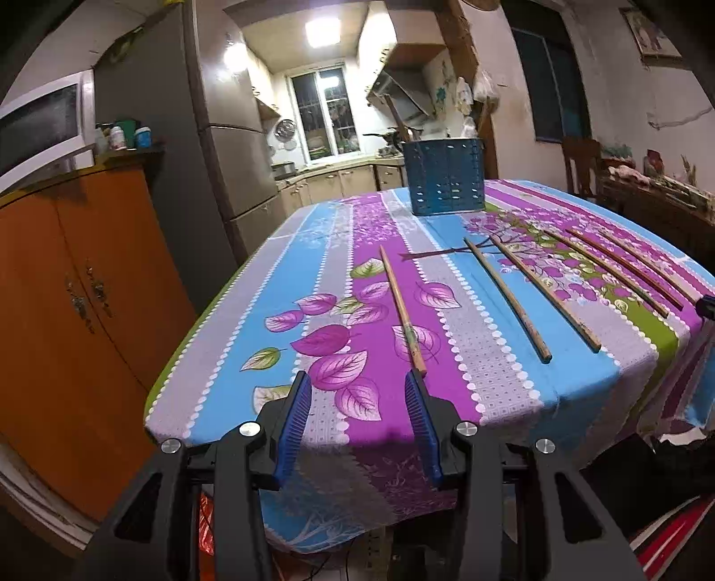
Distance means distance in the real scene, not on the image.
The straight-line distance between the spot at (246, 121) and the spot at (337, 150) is 2.69 m.
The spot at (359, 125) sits 3.13 m from the camera.
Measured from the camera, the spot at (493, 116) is 1.24 m away.
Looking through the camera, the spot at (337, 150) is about 3.30 m away.
